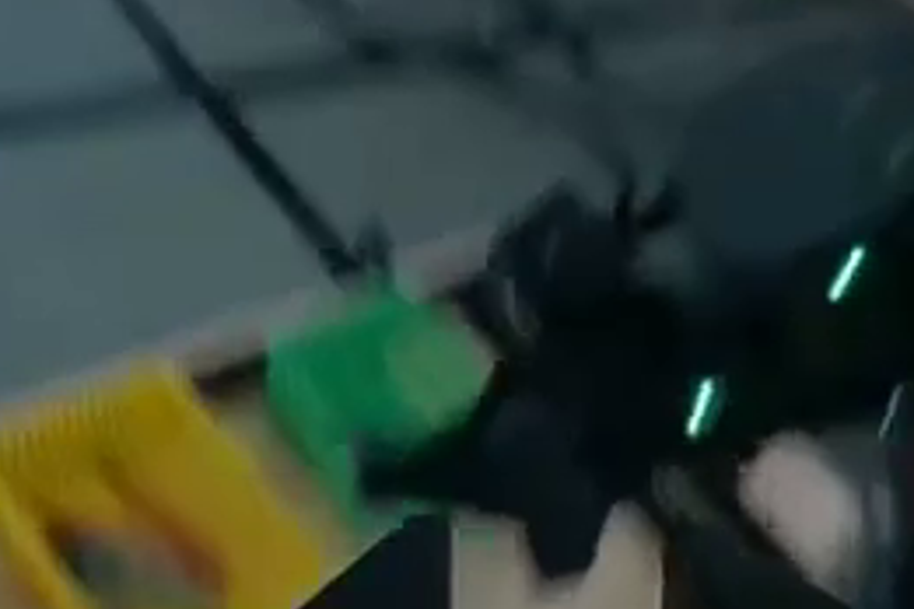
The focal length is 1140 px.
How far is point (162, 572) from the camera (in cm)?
55.8
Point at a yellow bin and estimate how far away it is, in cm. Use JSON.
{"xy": [120, 456], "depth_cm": 58.3}
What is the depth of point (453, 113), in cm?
252.4
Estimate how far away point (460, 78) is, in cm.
263.5
